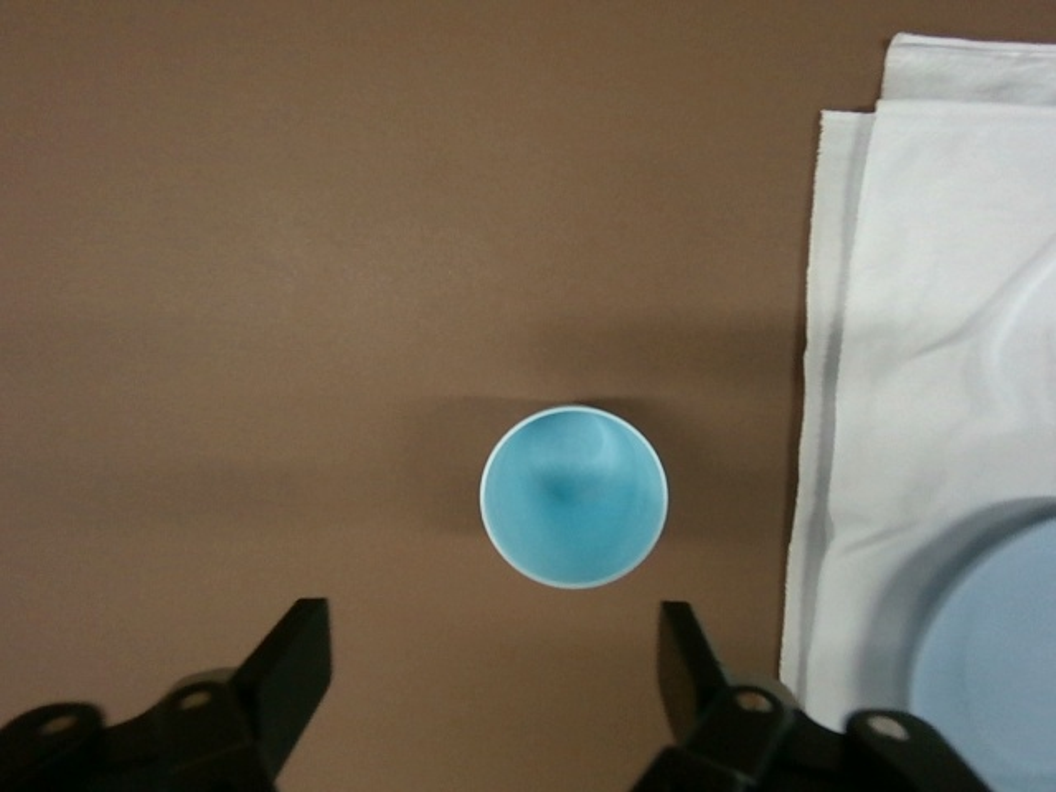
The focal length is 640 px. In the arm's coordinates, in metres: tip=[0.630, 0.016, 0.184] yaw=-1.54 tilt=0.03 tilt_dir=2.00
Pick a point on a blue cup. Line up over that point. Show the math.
Blue cup: pixel (576, 495)
Where the gripper would land: (521, 500)
Offset right in the image ~ 0.028 m
Offset up in the image ~ -0.004 m
Image right, in the arm's axes = (cos(yaw), sin(yaw)) = (cos(-1.54), sin(-1.54)) = (0.031, -1.000)
Image up, in the arm's axes = (-sin(yaw), cos(yaw)) = (1.000, 0.031)
Move = offset right * image right + offset up * image up = 0.028 * (0.031, -1.000) + (-0.004) * (1.000, 0.031) = (-0.003, -0.028) m
New position = tip + move = (0.630, 0.016) + (-0.003, -0.028) = (0.627, -0.012) m
Distance to move = sqrt((-0.003)**2 + (-0.028)**2) = 0.028 m
Already lined up (within 0.02 m)? 0.028 >= 0.02, so no
